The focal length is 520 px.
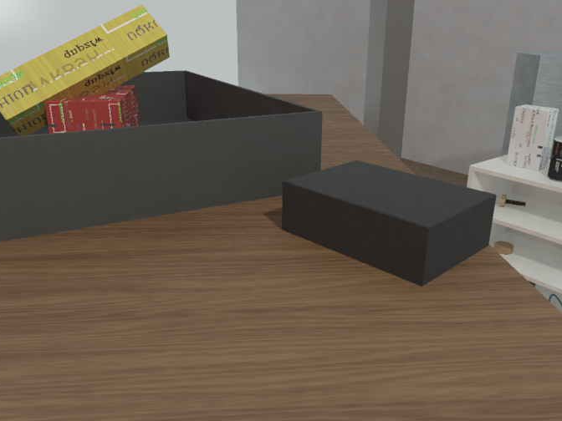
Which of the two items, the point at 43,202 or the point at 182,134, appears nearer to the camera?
the point at 43,202

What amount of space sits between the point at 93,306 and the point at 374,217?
17.8cm

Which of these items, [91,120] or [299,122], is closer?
[299,122]

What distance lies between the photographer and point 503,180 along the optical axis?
5.352ft

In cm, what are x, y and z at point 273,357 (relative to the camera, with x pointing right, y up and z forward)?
(-0.3, -7.2, 25.7)

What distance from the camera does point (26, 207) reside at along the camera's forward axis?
38.6 cm

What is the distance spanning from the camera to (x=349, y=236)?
1.171ft

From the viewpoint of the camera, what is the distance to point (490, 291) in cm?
31.8

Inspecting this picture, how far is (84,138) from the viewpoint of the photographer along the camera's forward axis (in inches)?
15.34

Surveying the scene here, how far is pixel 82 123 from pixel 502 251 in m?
1.371

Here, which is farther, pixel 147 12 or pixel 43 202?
pixel 147 12

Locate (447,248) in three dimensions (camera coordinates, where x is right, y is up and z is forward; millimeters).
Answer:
(107, -24, 333)

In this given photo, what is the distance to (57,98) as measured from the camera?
1.708 feet

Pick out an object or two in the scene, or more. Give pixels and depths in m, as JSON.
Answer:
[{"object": "box", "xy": [79, 68], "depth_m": 0.525}]

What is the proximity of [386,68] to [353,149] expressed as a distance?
3.814 ft

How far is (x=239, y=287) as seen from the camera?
32.2cm

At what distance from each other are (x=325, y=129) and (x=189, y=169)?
1.224 feet

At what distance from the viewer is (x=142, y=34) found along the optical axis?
0.547 metres
